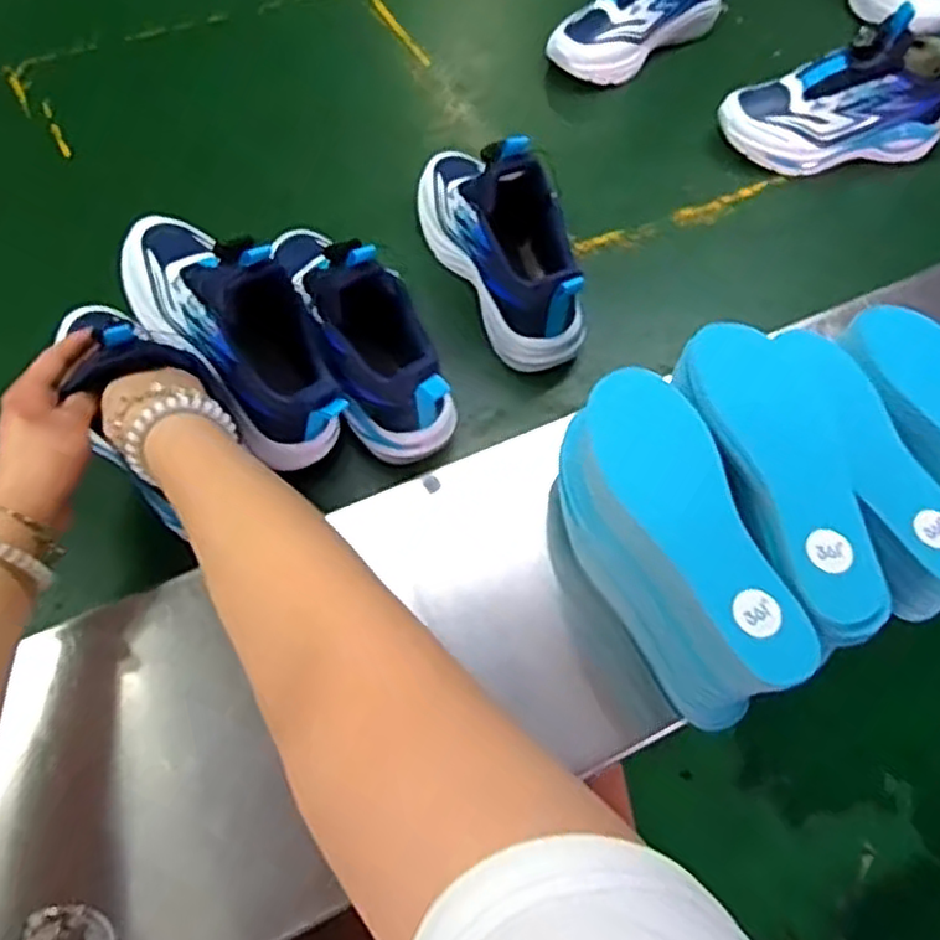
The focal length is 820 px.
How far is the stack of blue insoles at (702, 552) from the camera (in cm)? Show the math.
Edge pixels: (606, 375), (773, 692)
Actual span across the line of sight ≈ 22.9 cm
Span in pixels = √((773 - 606)² + (692 - 375)²) = 358 px
Depth = focal length × actual span / span in pixels = 820 × 22.9 / 358 = 52.5 cm
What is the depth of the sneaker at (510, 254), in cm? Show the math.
Edge pixels: (460, 151), (533, 373)
Actual span across the line of sight ≈ 19.4 cm
Span in pixels = √((533 - 460)² + (373 - 151)²) = 234 px
Depth = focal length × actual span / span in pixels = 820 × 19.4 / 234 = 68.0 cm
